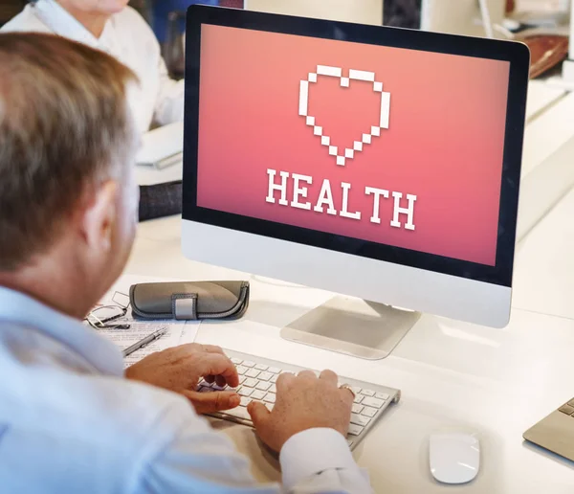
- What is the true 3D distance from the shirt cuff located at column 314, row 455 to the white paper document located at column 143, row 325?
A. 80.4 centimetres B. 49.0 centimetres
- B. 49.0 centimetres
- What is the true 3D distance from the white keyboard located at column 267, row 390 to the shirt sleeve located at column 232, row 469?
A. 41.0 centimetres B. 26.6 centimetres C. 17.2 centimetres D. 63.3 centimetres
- A. 41.0 centimetres
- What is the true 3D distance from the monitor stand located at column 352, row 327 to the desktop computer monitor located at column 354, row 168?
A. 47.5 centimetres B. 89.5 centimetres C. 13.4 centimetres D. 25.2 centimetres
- D. 25.2 centimetres
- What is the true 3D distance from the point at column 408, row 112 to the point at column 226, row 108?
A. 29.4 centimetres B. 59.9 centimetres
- A. 29.4 centimetres
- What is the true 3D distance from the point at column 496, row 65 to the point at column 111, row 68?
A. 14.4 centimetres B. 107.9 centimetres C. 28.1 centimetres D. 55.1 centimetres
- D. 55.1 centimetres
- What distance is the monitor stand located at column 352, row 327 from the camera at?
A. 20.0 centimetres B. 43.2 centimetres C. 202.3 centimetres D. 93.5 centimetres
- C. 202.3 centimetres
